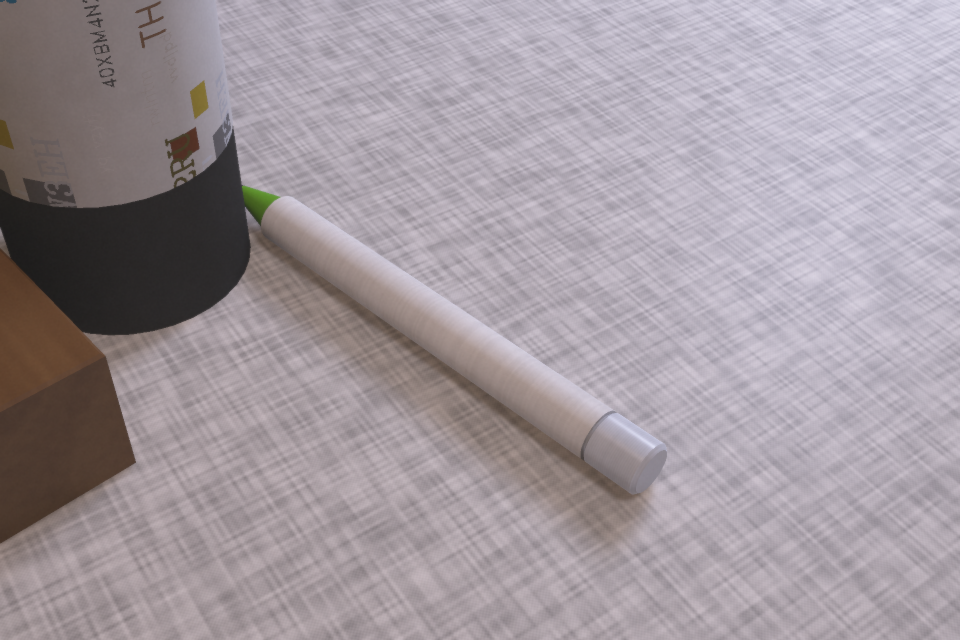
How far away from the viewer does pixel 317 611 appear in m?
0.224

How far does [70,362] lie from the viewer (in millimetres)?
223

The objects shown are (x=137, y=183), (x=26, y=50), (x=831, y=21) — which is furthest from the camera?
(x=831, y=21)

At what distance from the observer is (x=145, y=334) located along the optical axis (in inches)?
10.97

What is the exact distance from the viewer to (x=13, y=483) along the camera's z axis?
0.226 meters

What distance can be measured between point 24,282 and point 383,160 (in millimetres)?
124

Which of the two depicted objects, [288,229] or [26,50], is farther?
[288,229]

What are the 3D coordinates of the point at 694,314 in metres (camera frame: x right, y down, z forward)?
(0.055, -0.001, 0.290)

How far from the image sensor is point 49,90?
0.229 metres

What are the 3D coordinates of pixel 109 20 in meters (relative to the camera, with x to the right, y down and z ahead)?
(-0.074, -0.060, 0.223)

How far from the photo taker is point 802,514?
245 millimetres

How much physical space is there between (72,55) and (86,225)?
44mm

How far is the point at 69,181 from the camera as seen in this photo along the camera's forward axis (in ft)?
0.805

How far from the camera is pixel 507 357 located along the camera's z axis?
258 mm

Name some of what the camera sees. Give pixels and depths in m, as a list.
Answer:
- marker [463,343]: 0.263 m

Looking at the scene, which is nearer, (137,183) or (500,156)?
(137,183)
